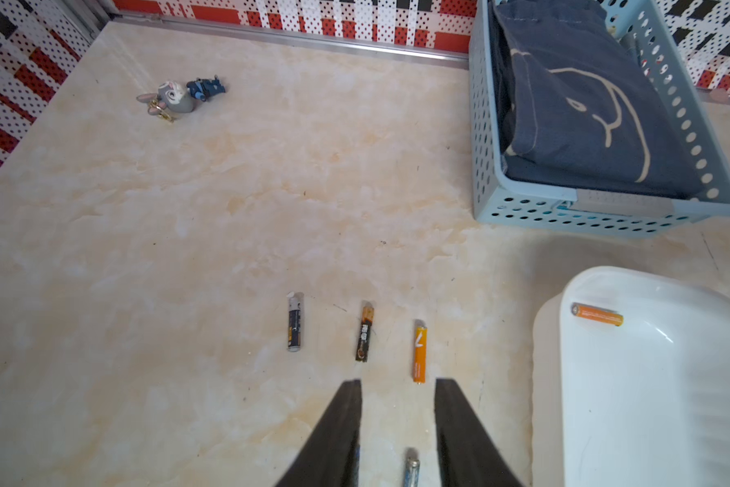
(1) How far apart are the fingertips and the blue basket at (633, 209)?
Solution: 24.0 cm
